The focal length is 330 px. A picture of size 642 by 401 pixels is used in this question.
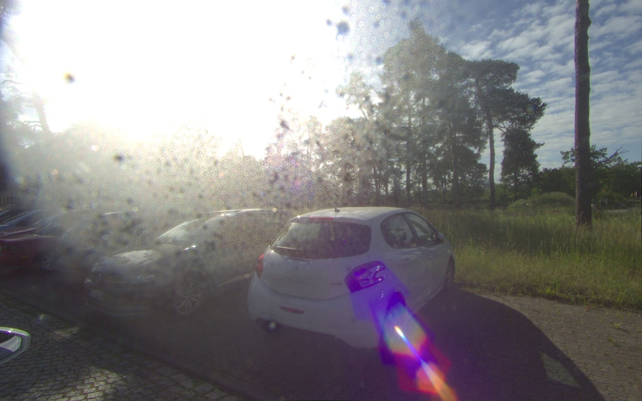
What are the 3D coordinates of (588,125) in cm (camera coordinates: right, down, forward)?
(979, -287, 1203)

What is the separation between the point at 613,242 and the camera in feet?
20.2

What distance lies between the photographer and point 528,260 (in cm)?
646

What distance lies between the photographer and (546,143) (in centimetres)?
3916

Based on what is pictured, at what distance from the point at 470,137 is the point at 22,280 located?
1678 inches

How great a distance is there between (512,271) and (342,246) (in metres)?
4.33

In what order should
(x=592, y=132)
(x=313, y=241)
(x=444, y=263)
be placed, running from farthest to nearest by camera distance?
(x=592, y=132) > (x=444, y=263) > (x=313, y=241)

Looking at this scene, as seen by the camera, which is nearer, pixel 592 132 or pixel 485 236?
pixel 485 236

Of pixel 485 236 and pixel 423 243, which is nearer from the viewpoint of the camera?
pixel 423 243

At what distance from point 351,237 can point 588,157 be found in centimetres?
1306

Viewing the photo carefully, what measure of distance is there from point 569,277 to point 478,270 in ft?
4.66

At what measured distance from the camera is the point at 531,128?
1594 inches

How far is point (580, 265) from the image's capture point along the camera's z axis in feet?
19.6

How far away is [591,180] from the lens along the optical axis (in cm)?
1206

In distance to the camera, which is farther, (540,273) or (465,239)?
(465,239)

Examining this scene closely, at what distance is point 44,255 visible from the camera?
25.1 ft

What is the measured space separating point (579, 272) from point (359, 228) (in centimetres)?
482

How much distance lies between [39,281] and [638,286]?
36.2 feet

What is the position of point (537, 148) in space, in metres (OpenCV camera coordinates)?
(25.86, -6.71, 39.35)

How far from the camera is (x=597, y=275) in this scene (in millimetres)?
5536

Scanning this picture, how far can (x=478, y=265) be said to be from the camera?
6.52m

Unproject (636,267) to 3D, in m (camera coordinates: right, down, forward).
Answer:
(5.87, 1.09, 6.12)

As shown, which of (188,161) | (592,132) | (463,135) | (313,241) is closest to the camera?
(313,241)
